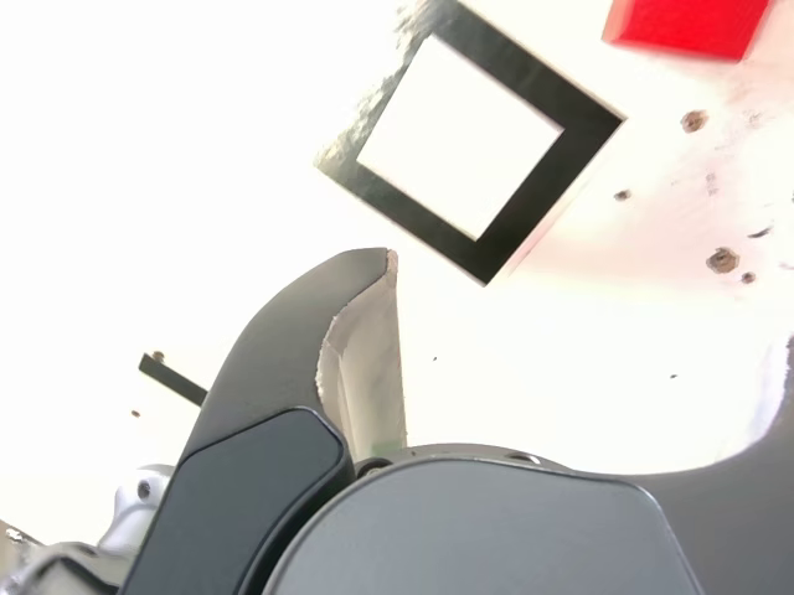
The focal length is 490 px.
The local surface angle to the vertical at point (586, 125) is 90 deg.
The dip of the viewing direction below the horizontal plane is 61 deg.
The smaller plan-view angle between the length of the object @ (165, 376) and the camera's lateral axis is 32 deg.
